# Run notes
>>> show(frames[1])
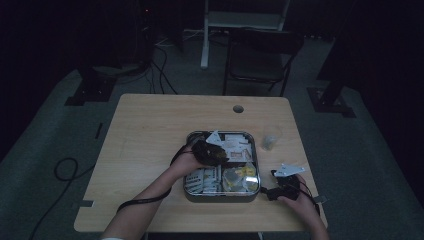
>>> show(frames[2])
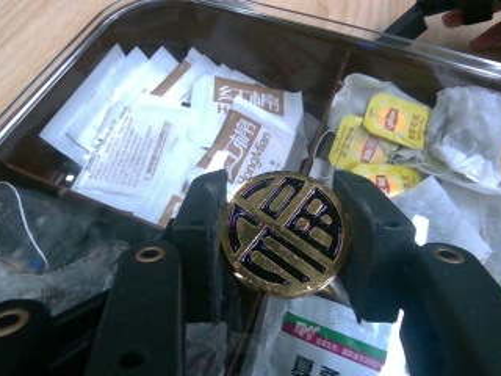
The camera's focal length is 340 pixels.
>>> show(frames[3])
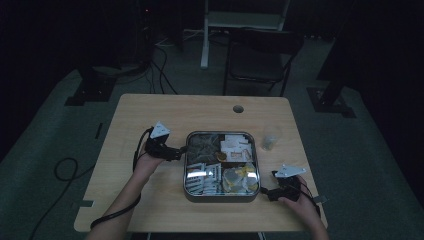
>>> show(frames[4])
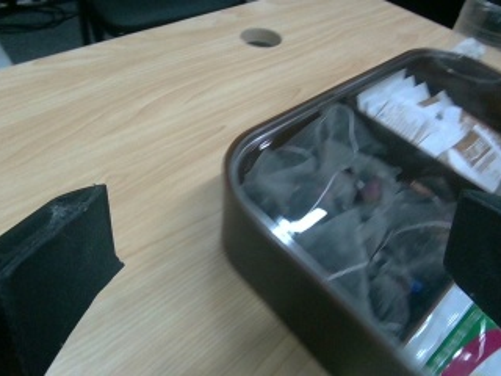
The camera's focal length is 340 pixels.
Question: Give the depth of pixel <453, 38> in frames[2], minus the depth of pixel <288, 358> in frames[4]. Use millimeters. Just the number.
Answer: 87

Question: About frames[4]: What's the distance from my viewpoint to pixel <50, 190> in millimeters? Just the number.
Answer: 236

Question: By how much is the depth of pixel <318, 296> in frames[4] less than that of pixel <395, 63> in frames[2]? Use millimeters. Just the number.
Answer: 28

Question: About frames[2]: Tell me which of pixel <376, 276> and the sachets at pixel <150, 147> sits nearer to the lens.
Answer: pixel <376, 276>

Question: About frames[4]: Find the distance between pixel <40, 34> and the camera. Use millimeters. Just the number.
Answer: 1497

